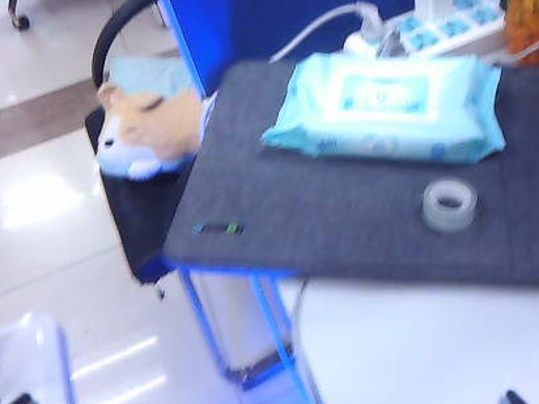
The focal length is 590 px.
- Measure longest side of the soft blue wipes pack. Use centimeters.
- It's 21.5 centimetres long.
